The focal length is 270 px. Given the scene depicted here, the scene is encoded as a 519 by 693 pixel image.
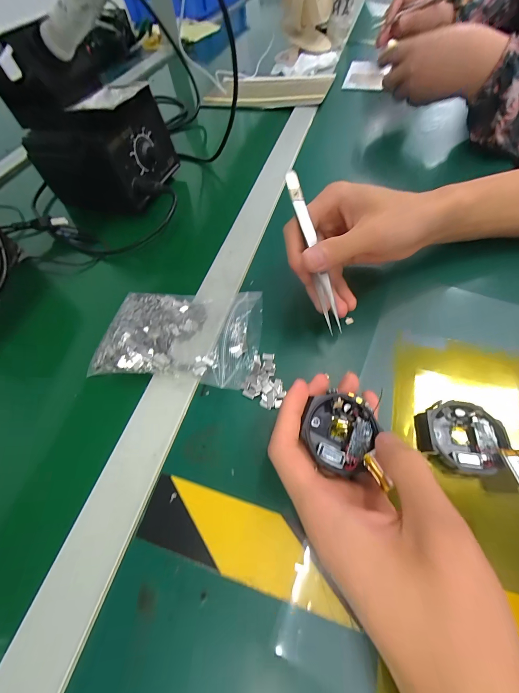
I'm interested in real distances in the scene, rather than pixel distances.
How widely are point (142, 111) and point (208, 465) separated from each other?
39.4cm

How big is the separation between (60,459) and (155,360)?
0.412 metres

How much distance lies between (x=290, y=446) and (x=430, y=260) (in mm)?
243

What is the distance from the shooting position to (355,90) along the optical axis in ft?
1.675

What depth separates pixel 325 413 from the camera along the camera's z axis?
0.180 m

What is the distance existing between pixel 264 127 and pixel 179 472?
24.41 inches

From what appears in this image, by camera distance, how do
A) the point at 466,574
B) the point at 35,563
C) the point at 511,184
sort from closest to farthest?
1. the point at 466,574
2. the point at 511,184
3. the point at 35,563

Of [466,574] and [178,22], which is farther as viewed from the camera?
[178,22]

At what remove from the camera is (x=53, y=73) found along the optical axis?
28.8 centimetres

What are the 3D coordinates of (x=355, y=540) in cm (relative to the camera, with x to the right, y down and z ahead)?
(4.0, 8.1, 11.4)

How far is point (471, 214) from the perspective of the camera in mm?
233

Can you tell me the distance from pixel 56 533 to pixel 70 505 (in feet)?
0.128

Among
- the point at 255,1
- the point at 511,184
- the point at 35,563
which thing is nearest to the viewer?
the point at 511,184

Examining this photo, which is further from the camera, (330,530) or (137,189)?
(137,189)

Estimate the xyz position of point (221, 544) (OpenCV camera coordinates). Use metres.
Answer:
(-0.023, 0.119, 0.165)

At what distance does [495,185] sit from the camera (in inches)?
9.30

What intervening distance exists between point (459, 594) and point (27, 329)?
1.881 feet

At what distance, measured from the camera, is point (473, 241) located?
0.271 meters

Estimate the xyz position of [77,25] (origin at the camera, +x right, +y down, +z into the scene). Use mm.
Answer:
(-172, -303, 258)

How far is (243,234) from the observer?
12.78 inches

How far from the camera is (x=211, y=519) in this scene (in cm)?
17.3

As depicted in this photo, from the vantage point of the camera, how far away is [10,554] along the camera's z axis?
389 millimetres

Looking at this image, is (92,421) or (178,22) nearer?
(92,421)
